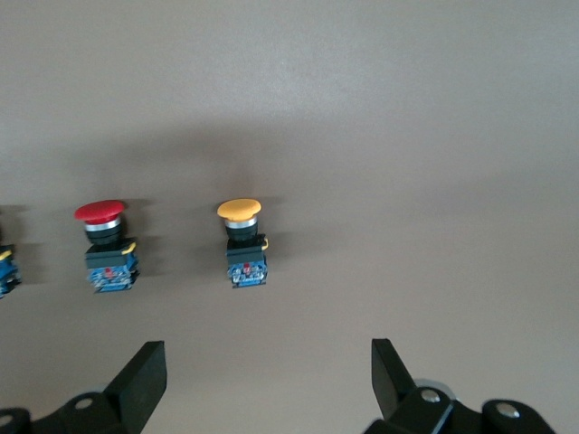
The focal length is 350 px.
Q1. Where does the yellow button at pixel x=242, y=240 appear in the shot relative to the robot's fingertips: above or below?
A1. Above.

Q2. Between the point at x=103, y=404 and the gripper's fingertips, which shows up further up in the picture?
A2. The gripper's fingertips.

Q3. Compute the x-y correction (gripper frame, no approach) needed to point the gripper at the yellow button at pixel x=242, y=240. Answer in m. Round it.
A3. 0.03 metres left, 0.02 metres up.

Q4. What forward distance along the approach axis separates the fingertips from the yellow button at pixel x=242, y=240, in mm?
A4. Roughly 160 millimetres.

